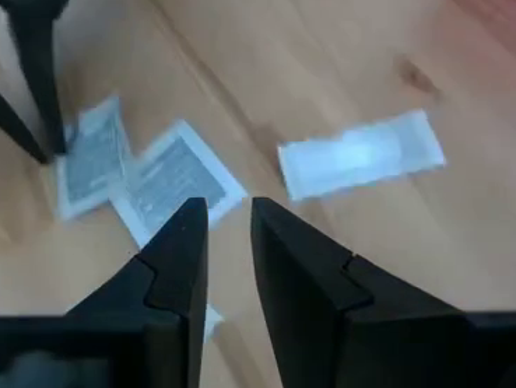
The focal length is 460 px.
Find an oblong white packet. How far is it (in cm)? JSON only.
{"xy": [362, 157], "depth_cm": 18.6}
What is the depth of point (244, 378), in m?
0.167
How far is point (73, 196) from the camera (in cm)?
22.2
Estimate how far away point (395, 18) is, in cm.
20.6
